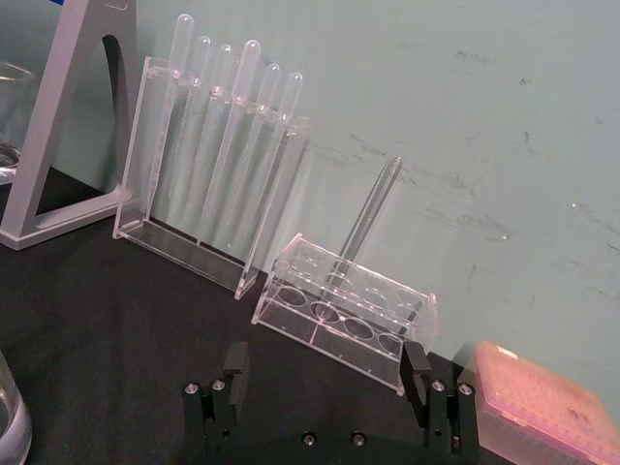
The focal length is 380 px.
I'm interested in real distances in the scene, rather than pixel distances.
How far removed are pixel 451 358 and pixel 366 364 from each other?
0.12 m

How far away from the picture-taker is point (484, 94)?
33.4 cm

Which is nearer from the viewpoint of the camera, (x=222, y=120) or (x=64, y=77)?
(x=64, y=77)

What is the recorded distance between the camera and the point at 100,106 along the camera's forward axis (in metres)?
0.45

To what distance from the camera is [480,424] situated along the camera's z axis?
31.4cm

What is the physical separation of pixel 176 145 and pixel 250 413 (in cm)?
29.4

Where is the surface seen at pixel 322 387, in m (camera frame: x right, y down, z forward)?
(0.012, 0.130, 0.322)

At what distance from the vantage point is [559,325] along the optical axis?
0.38m

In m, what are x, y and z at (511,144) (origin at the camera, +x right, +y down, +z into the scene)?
(0.183, -0.079, 0.341)

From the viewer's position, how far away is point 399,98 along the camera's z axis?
0.35m

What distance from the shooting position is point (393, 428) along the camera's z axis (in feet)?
1.02

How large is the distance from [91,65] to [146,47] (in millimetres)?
79

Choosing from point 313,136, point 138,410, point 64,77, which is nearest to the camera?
point 138,410

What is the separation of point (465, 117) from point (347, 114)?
0.11m

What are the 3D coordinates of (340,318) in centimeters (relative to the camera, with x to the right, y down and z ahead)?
(3.5, 9.1, 40.5)

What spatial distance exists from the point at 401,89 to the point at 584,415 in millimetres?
328

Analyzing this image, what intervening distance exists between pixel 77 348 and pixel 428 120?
344mm

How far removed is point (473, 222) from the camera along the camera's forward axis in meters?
0.37

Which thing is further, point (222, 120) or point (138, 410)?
point (222, 120)

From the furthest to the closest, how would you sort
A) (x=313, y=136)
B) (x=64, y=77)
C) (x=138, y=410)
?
(x=313, y=136), (x=64, y=77), (x=138, y=410)

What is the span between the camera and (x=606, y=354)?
373 mm

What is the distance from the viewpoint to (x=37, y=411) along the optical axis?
223 millimetres
